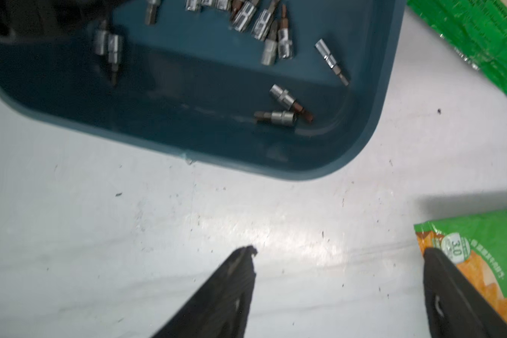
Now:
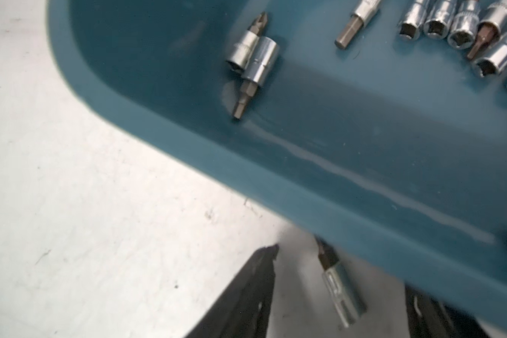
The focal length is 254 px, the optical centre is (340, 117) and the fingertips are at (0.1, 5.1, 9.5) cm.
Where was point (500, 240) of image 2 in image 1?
[250, 118]
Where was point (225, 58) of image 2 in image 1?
[92, 51]
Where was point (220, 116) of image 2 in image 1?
[104, 86]
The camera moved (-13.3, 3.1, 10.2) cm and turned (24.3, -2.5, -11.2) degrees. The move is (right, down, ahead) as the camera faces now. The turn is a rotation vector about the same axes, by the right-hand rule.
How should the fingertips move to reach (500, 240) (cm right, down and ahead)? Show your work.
Match in image 1: (250, 118)
Lens distortion: small
Corrected for the turn = (250, 118) rotated by (-24.3, 2.5, 11.2) degrees = (246, 213)
Disparity in x = 246 − 500 = -254 px
Pixels from centre = 246 − 340 = -94 px
Depth = (focal length × move right − pixels from centre × move ahead) ÷ disparity = (254 × (-13.3) − (-94) × 10.2) ÷ (-254) = (-3378.2 − (-958.8)) ÷ (-254) = -2419.4 ÷ (-254) = 9.5 cm
Right of the camera ≈ 6.0 cm
Down from the camera ≈ 4.3 cm
From the fingertips = (right, down, depth) − fingertips = (6.0, 4.3, 9.5) − (0.1, 5.1, 9.5) = (5.9, -0.8, 0.0) cm
Between the fingers? no
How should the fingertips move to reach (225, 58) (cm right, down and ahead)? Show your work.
Match in image 1: (92, 51)
Lens distortion: small
Corrected for the turn = (92, 51) rotated by (-24.3, 2.5, 11.2) degrees = (131, 118)
Disparity in x = 131 − 225 = -94 px
Pixels from centre = 131 − 340 = -209 px
Depth = (focal length × move right − pixels from centre × move ahead) ÷ disparity = (254 × (-13.3) − (-209) × 10.2) ÷ (-94) = (-3378.2 − (-2131.8)) ÷ (-94) = -1246.4 ÷ (-94) = 13.3 cm
Right of the camera ≈ -6.0 cm
Down from the camera ≈ -2.9 cm
From the fingertips = (right, down, depth) − fingertips = (-6.0, -2.9, 13.3) − (0.1, 5.1, 9.5) = (-6.1, -8.0, 3.8) cm
Between the fingers? no
